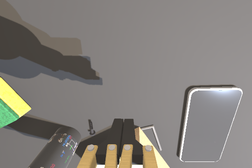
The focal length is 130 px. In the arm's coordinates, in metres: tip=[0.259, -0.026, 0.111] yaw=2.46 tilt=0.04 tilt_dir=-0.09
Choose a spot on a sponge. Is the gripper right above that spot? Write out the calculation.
Sponge: pixel (2, 105)
Going straight down, the gripper lands at: (128, 92)
Offset right in the picture ≈ -0.165 m
Offset up in the picture ≈ -0.010 m
Picture right, in the arm's axes = (cos(yaw), sin(yaw)) = (cos(2.46), sin(2.46)) = (-0.777, 0.630)
Picture up, in the arm's axes = (-sin(yaw), cos(yaw)) = (-0.630, -0.777)
Move = offset right · picture right + offset up · picture up = -0.165 · (-0.777, 0.630) + (-0.010) · (-0.630, -0.777) = (0.135, -0.096) m
New position = tip + move = (0.259, -0.026) + (0.135, -0.096) = (0.394, -0.122) m
Length of the move = √(0.135² + (-0.096)²) = 0.166 m
Lined up (within 0.02 m)? 0.166 ≥ 0.02, so no
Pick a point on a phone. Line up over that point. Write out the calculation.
Phone: pixel (208, 122)
Going straight down, the gripper lands at: (128, 92)
Offset right in the picture ≈ 0.123 m
Offset up in the picture ≈ -0.044 m
Picture right, in the arm's axes = (cos(yaw), sin(yaw)) = (cos(2.46), sin(2.46)) = (-0.777, 0.630)
Picture up, in the arm's axes = (-sin(yaw), cos(yaw)) = (-0.630, -0.777)
Move = offset right · picture right + offset up · picture up = 0.123 · (-0.777, 0.630) + (-0.044) · (-0.630, -0.777) = (-0.068, 0.112) m
New position = tip + move = (0.259, -0.026) + (-0.068, 0.112) = (0.191, 0.086) m
Length of the move = √((-0.068)² + 0.112²) = 0.131 m
Lined up before moving (within 0.02 m)? 0.131 ≥ 0.02, so no
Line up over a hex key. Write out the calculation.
Hex key: pixel (155, 134)
Going straight down, the gripper lands at: (128, 92)
Offset right in the picture ≈ 0.045 m
Offset up in the picture ≈ -0.077 m
Picture right, in the arm's axes = (cos(yaw), sin(yaw)) = (cos(2.46), sin(2.46)) = (-0.777, 0.630)
Picture up, in the arm's axes = (-sin(yaw), cos(yaw)) = (-0.630, -0.777)
Move = offset right · picture right + offset up · picture up = 0.045 · (-0.777, 0.630) + (-0.077) · (-0.630, -0.777) = (0.014, 0.088) m
New position = tip + move = (0.259, -0.026) + (0.014, 0.088) = (0.273, 0.062) m
Length of the move = √(0.014² + 0.088²) = 0.089 m
Lined up before moving (within 0.02 m)? 0.089 ≥ 0.02, so no
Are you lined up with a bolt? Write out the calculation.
Bolt: pixel (92, 131)
Going straight down, the gripper lands at: (128, 92)
Offset right in the picture ≈ -0.059 m
Offset up in the picture ≈ -0.073 m
Picture right, in the arm's axes = (cos(yaw), sin(yaw)) = (cos(2.46), sin(2.46)) = (-0.777, 0.630)
Picture up, in the arm's axes = (-sin(yaw), cos(yaw)) = (-0.630, -0.777)
Move = offset right · picture right + offset up · picture up = -0.059 · (-0.777, 0.630) + (-0.073) · (-0.630, -0.777) = (0.092, 0.020) m
New position = tip + move = (0.259, -0.026) + (0.092, 0.020) = (0.351, -0.006) m
Length of the move = √(0.092² + 0.020²) = 0.094 m
Lined up (within 0.02 m)? 0.094 ≥ 0.02, so no
